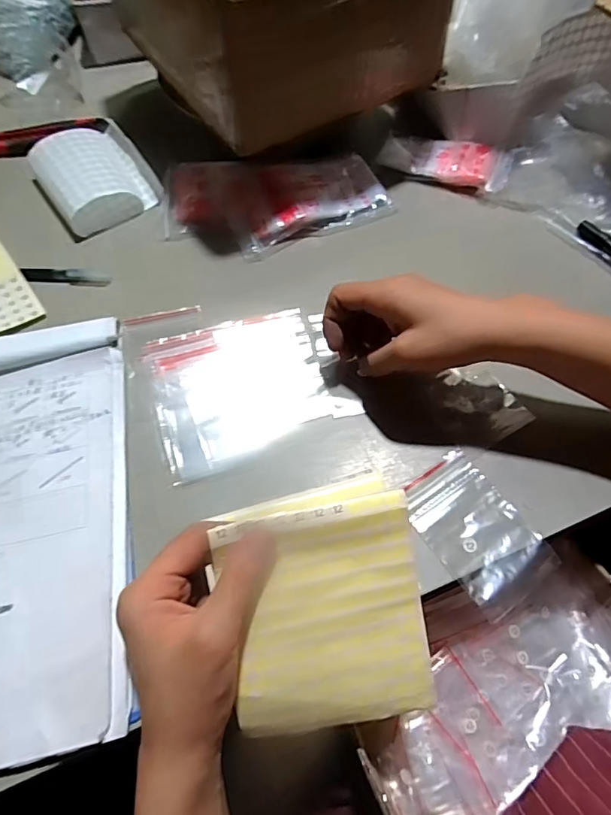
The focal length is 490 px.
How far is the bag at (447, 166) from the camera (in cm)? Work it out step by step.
Opposite edges: (377, 156), (498, 168)
Real size ≈ 13.5 cm
Apparent size = sqrt((498 - 377)^2 + (168 - 156)^2) = 122 px
Distance = focal length * real size / apparent size = 490 * 13.5 / 122 = 54.2 cm
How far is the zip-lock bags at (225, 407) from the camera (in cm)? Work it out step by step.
Opposite edges: (151, 400), (331, 357)
Real size ≈ 15.5 cm
Apparent size = sqrt((331 - 151)^2 + (400 - 357)^2) = 185 px
Distance = focal length * real size / apparent size = 490 * 15.5 / 185 = 41.1 cm
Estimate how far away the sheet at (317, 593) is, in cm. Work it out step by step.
Opposite edges: (299, 493), (339, 725)
Real size ≈ 14.8 cm
Apparent size = sqrt((339 - 299)^2 + (725 - 493)^2) = 235 px
Distance = focal length * real size / apparent size = 490 * 14.8 / 235 = 30.9 cm
